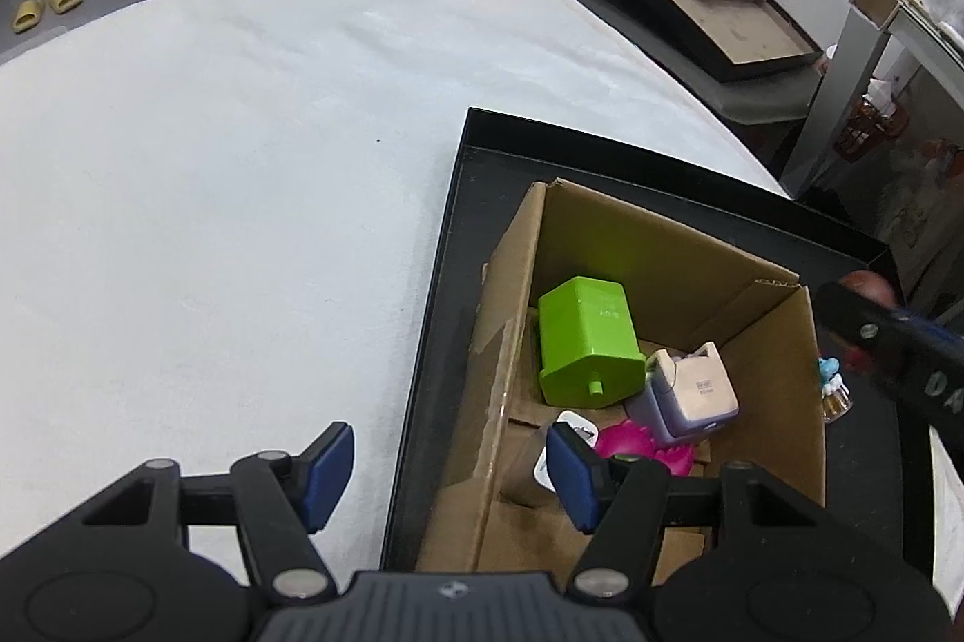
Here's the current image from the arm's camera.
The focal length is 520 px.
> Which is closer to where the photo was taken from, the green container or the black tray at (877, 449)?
Between the black tray at (877, 449) and the green container, the nearer to the camera turns out to be the green container.
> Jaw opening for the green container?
Side to side, the width of the green container is about 1.8 inches.
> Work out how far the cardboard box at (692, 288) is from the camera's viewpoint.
The camera's distance to the cardboard box at (692, 288) comes out to 9.6 inches.
